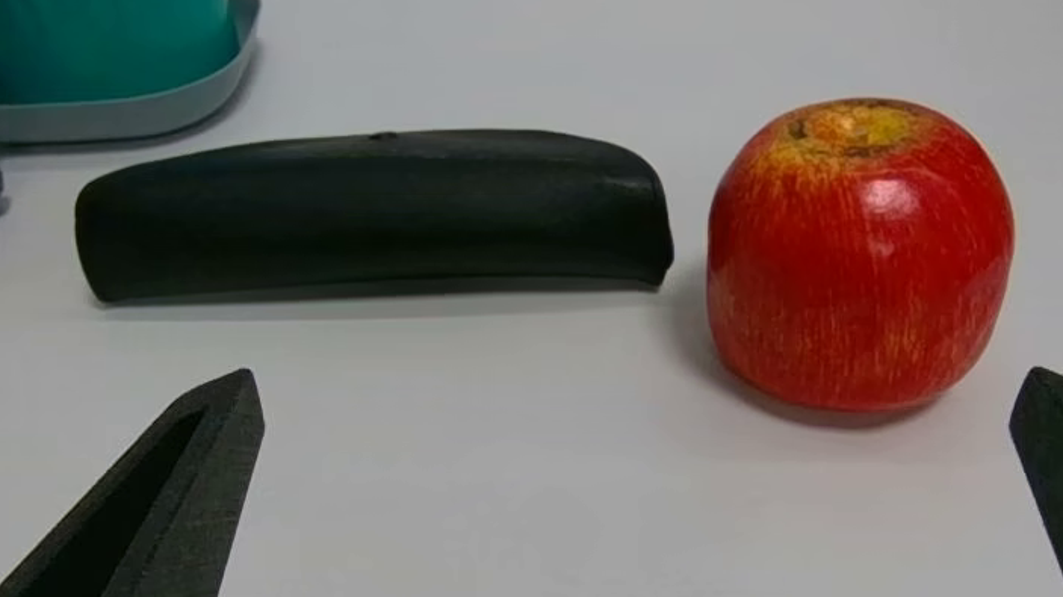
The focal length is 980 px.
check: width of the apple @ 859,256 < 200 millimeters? Yes
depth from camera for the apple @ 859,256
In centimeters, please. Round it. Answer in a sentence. From the viewpoint of this photo, the apple @ 859,256 is 23 centimeters away.
